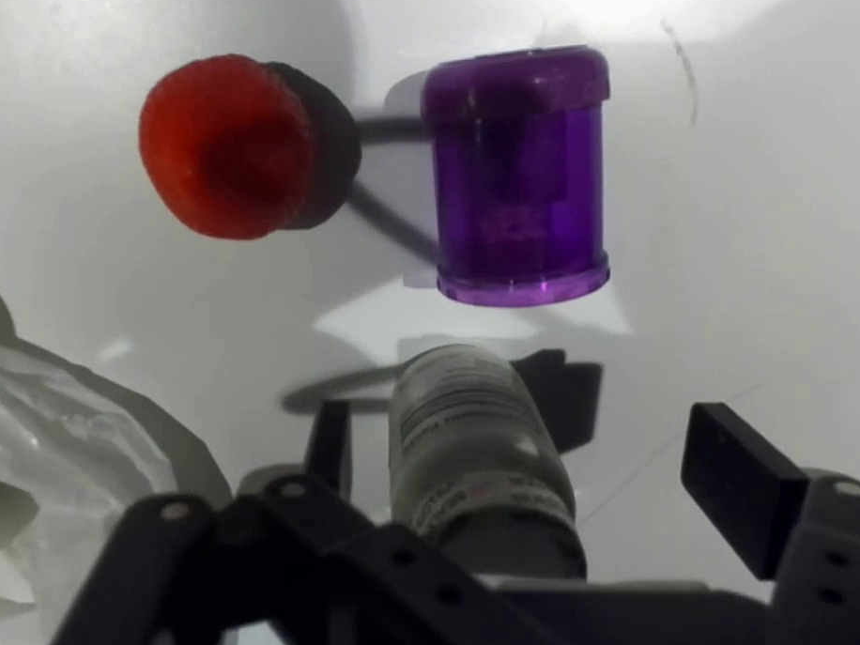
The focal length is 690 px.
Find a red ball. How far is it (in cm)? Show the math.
Position in the image: (224, 147)
Edges: (187, 65), (271, 231)
Apparent span = √((271 − 187)² + (231 − 65)²) = 186 px
Actual span ≈ 4.4 cm
Depth = focal length × actual span / apparent span = 690 × 4.4 / 186 = 16.3 cm
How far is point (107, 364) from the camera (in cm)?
22.1
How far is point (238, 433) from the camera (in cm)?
23.1
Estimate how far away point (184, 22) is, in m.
0.185
